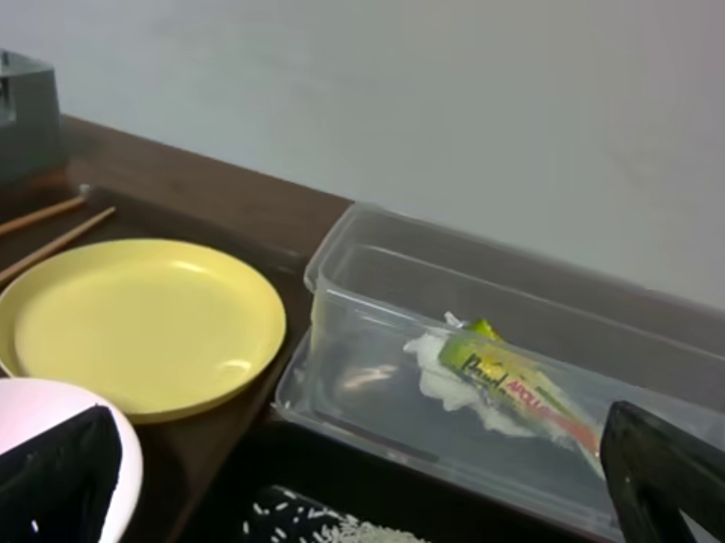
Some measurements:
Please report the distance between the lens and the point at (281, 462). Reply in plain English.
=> Estimated at 25.9 cm.
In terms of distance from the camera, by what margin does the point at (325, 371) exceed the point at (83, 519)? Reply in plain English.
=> The gap is 24.0 cm.
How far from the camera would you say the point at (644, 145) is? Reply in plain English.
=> 52.4 cm.
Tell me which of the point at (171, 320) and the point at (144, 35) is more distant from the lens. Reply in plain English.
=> the point at (144, 35)
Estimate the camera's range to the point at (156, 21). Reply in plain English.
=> I'd estimate 58.7 cm.
